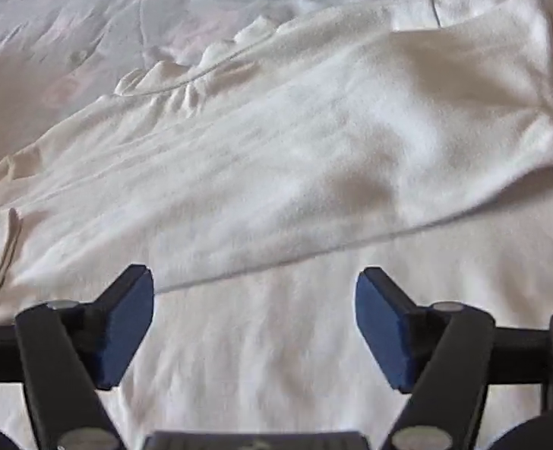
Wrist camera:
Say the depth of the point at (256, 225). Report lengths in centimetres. 29.7
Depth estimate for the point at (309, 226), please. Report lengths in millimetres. 285
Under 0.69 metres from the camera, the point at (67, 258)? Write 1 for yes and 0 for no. 1
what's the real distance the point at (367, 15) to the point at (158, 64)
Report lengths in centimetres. 17.8
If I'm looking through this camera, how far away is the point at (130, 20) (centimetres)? 57.3
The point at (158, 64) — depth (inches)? 17.6
